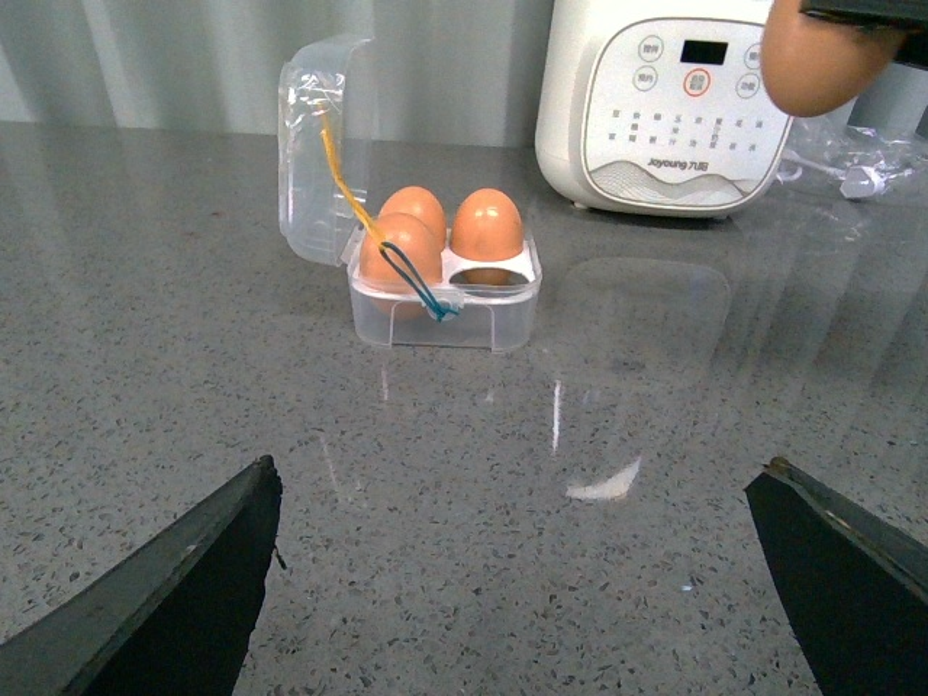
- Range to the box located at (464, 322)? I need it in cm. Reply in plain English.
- I'd estimate 29.2 centimetres.
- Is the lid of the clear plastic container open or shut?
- The lid of the clear plastic container is open.
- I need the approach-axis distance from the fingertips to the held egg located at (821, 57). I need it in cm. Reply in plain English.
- About 12.5 centimetres along the axis.
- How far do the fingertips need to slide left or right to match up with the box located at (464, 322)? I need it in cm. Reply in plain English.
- 0.8 centimetres to the left to line up with the box located at (464, 322).
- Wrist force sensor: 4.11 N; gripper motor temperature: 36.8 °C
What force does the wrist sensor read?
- The wrist force sensor reads 4.11 N.
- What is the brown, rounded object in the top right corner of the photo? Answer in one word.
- Egg
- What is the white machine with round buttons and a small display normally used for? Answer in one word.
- Cooking
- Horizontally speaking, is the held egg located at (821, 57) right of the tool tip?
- yes
